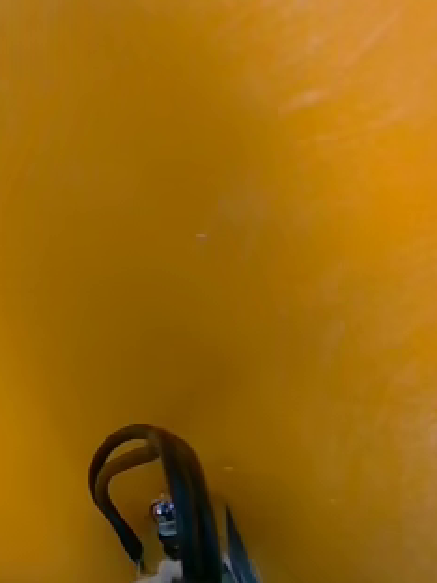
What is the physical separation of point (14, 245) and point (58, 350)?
0.016m

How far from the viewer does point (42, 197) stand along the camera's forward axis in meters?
0.094

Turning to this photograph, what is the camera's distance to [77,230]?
0.096 meters

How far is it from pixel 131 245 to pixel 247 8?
0.033 m

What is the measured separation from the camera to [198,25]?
88 millimetres

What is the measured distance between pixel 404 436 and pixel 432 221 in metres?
0.033

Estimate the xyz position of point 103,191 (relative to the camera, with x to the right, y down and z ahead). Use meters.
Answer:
(-0.015, -0.013, 0.094)

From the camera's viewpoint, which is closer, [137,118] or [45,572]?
[137,118]

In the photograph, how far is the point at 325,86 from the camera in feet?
0.301

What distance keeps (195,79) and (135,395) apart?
4.4 cm

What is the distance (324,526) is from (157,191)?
2.31 inches

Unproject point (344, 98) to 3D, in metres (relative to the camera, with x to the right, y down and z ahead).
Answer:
(0.016, -0.024, 0.092)

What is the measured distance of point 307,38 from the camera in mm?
90

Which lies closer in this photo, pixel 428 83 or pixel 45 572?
pixel 428 83

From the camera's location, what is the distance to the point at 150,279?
0.099 meters

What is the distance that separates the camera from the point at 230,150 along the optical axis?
0.307ft

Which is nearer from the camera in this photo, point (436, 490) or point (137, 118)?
point (137, 118)

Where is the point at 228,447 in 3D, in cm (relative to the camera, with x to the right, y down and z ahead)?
(0.1, 2.3, 10.9)

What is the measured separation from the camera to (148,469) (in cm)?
11.0

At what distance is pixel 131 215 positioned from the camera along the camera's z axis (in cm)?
9.6
